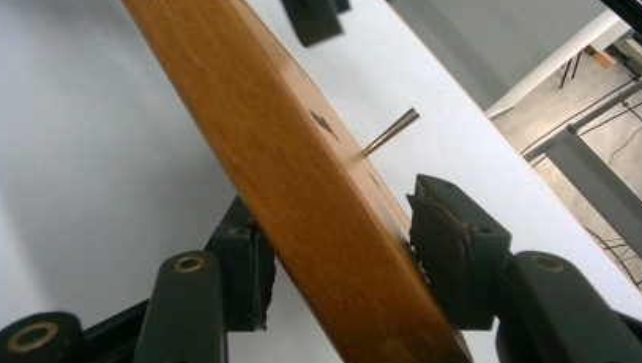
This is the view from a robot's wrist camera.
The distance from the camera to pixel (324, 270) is 0.068 metres.
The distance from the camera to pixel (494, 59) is 1.576 metres.
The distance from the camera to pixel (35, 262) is 0.133 metres.
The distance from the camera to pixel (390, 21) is 0.442 metres.
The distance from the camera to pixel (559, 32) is 1.382 metres.
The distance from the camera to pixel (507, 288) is 0.067 metres.
